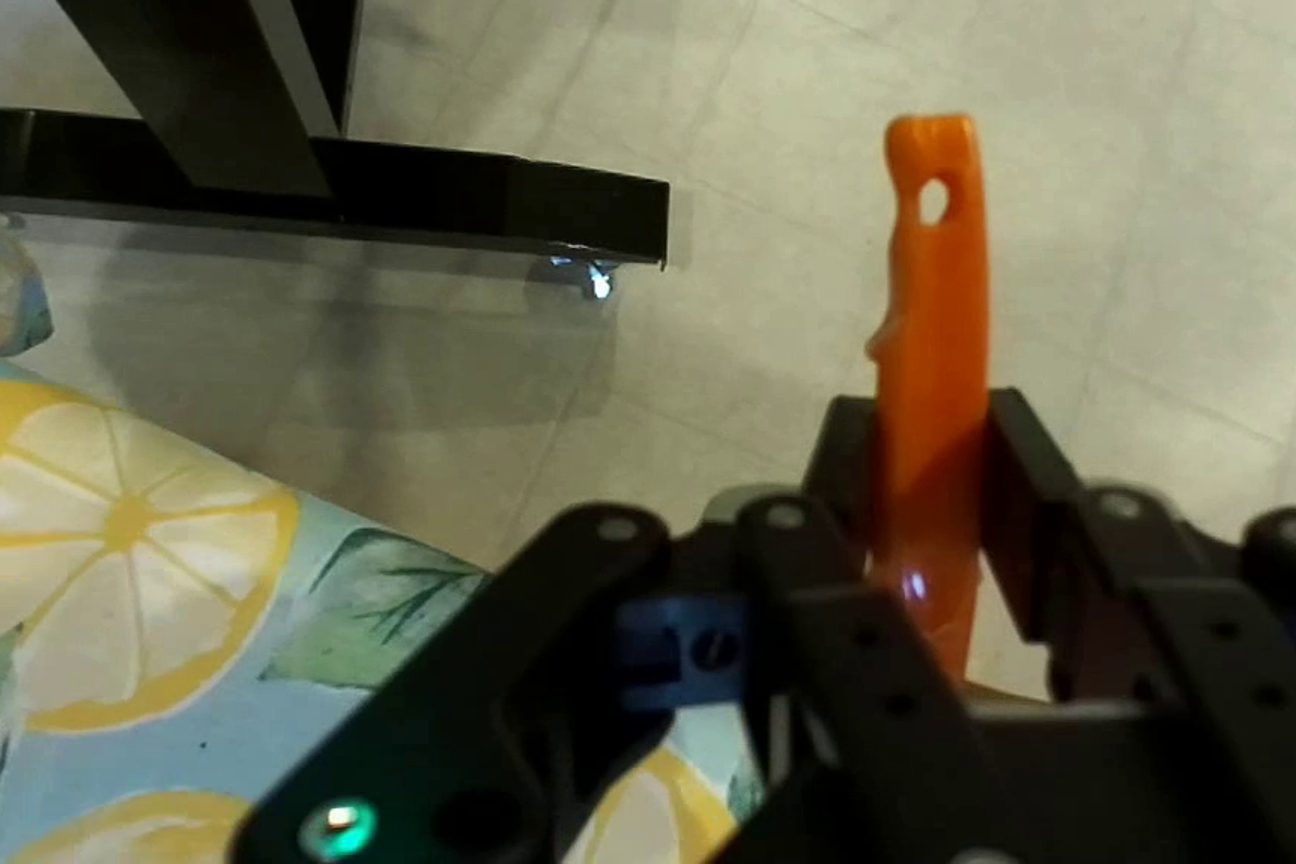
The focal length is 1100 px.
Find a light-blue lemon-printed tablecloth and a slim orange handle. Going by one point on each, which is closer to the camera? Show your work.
Light-blue lemon-printed tablecloth: pixel (116, 535), depth ≈ 21.8 cm
Slim orange handle: pixel (935, 337), depth ≈ 15.7 cm
Comparison: 15.7 < 21.8
Closer to the camera: slim orange handle
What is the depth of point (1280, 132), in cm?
123.2
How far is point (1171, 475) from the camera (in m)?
1.097
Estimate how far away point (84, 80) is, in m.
0.993
